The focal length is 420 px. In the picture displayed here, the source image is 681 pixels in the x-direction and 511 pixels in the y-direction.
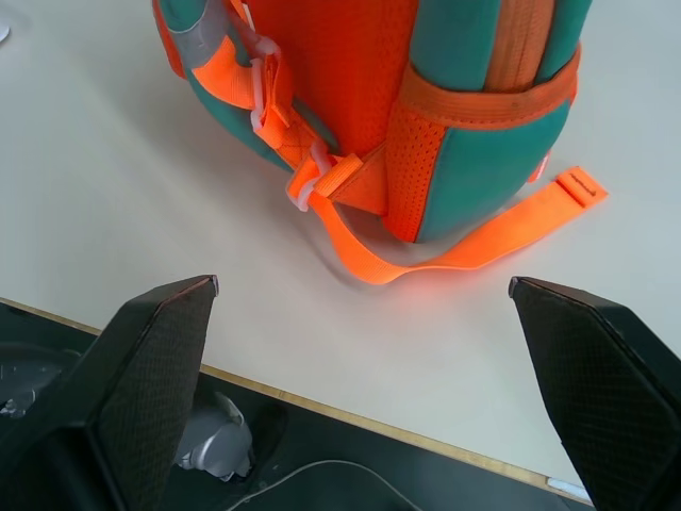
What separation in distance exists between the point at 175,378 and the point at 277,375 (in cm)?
12.9

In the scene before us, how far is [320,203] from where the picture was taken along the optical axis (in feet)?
0.645

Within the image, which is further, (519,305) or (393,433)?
(393,433)

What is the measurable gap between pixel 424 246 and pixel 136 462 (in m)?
0.176

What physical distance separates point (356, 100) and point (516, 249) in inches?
4.85

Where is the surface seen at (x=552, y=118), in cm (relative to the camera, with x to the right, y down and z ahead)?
(6.8, -4.3, 13.1)

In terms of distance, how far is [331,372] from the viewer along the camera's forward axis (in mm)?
200

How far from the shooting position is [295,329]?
0.692 feet

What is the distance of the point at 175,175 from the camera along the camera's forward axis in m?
0.265

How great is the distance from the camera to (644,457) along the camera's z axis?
6.0 cm

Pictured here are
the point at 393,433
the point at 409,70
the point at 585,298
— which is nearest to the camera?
the point at 585,298

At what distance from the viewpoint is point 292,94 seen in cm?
18.2

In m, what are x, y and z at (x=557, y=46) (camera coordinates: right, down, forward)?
(0.060, -0.057, 0.112)

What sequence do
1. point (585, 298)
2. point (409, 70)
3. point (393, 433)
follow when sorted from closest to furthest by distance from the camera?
point (585, 298), point (409, 70), point (393, 433)

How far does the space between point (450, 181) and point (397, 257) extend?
7.2cm

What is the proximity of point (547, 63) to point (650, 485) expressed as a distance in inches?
4.10

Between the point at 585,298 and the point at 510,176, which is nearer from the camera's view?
the point at 585,298

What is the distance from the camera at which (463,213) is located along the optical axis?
168 millimetres

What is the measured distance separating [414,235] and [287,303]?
0.248ft

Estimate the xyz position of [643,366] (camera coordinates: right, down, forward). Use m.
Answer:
(0.046, 0.017, 0.062)

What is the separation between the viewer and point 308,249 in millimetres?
230

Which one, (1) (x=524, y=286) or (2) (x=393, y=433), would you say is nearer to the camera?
(1) (x=524, y=286)

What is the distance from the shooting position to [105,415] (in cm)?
5.6
